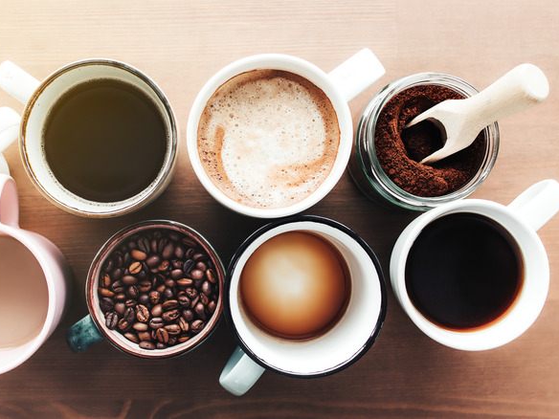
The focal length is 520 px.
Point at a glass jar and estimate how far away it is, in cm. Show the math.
Position in the image: (377, 174)
Endpoints: (356, 184), (477, 92)
Size in pixels = √((477 - 356)² + (184 - 92)²) = 152 px
Real size ≈ 8.5 cm
Distance from the camera = focal length · real size / size in pixels = 520 · 8.5 / 152 = 29.1 cm
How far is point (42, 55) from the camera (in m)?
0.341
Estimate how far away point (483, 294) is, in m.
0.306
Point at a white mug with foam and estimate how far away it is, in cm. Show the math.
Position in the image: (315, 76)
Endpoints: (198, 179), (376, 58)
Size in pixels = √((376 - 198)² + (179 - 58)²) = 215 px
Real size ≈ 11.0 cm
Distance from the camera = focal length · real size / size in pixels = 520 · 11.0 / 215 = 26.6 cm
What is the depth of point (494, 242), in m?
0.302
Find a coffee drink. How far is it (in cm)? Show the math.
Position in the image: (268, 138)
Endpoints: (200, 160), (336, 117)
Size in pixels = √((336 - 200)² + (160 - 117)²) = 143 px
Real size ≈ 7.7 cm
Distance from the camera = focal length · real size / size in pixels = 520 · 7.7 / 143 = 28.0 cm
